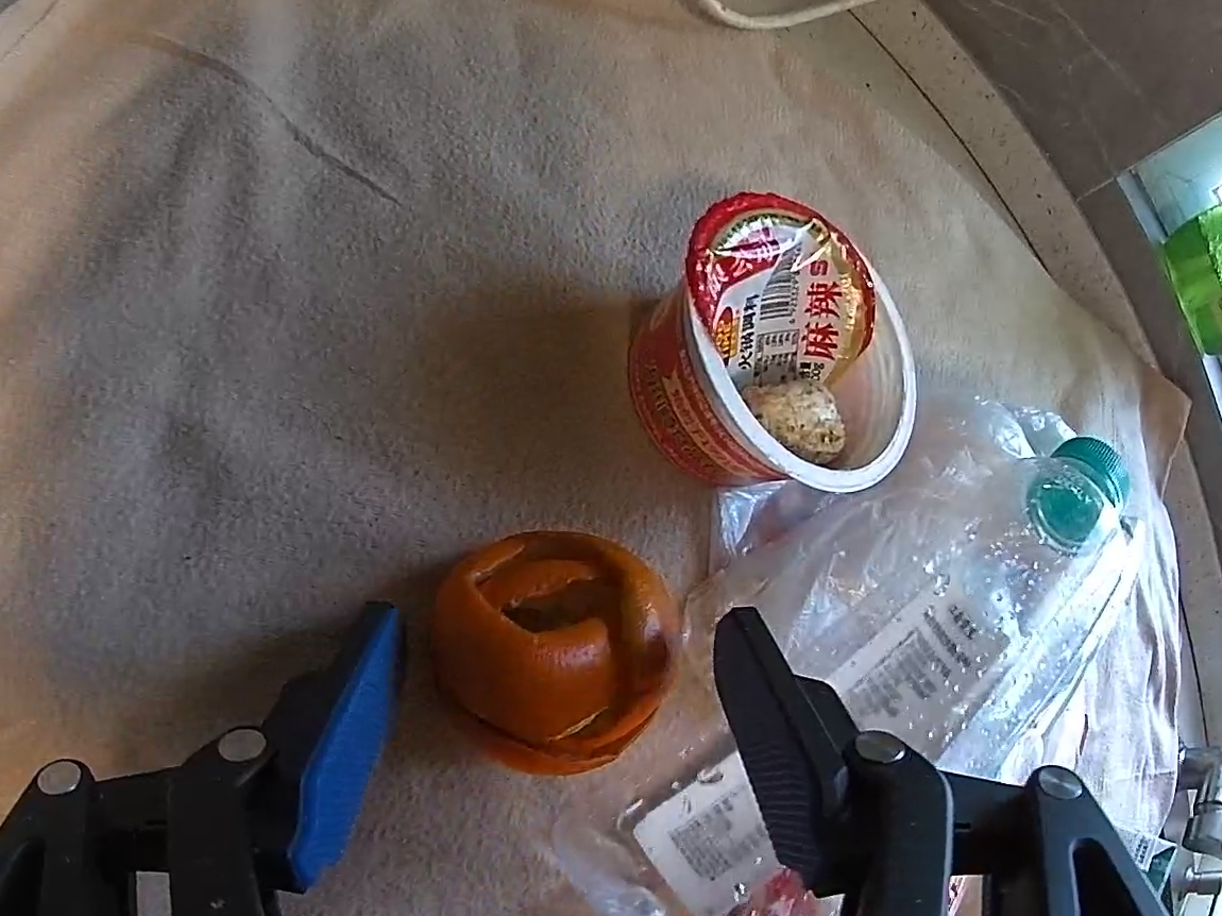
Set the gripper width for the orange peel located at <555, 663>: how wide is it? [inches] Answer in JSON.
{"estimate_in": 1.7}
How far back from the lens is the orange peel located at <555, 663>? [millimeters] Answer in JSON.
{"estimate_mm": 110}
